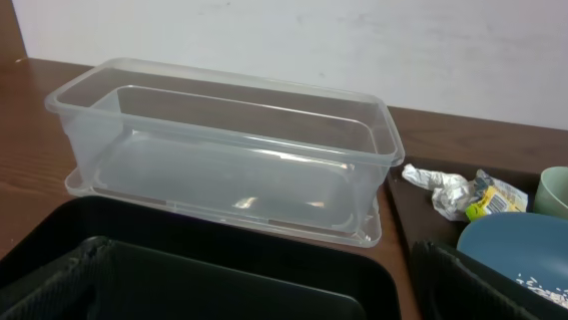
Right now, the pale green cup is 17.4 inches from the gripper tips.
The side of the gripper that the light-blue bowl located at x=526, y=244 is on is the right.
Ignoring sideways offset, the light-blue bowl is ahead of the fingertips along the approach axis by 6.1 inches.
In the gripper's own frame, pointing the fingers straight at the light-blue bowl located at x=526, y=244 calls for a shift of 9.6 inches right and 5.8 inches down.
